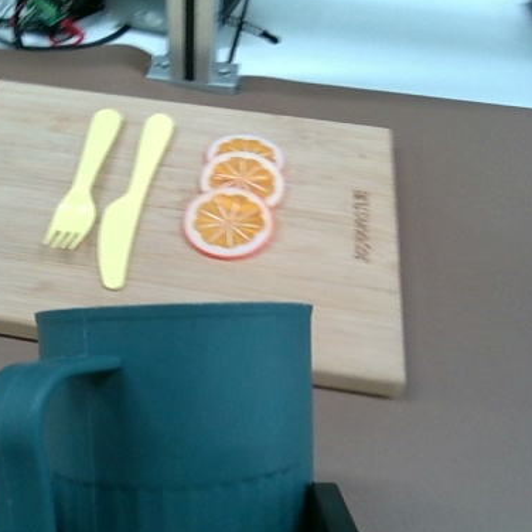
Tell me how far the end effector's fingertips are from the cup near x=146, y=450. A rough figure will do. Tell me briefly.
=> Around 2 in, I'd say.
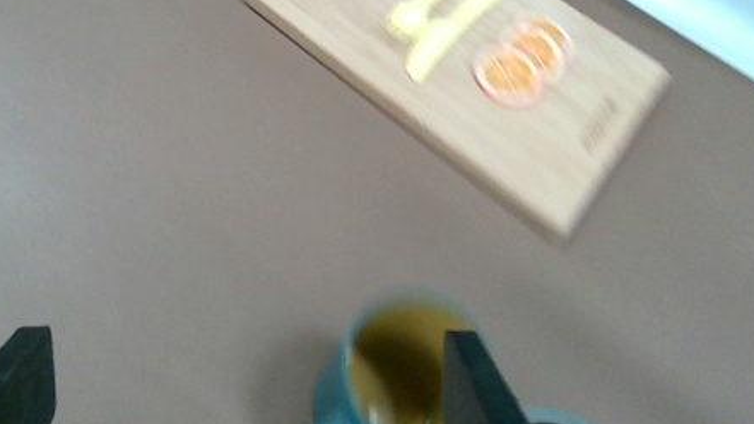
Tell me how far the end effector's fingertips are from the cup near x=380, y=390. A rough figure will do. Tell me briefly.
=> Around 11 in, I'd say.
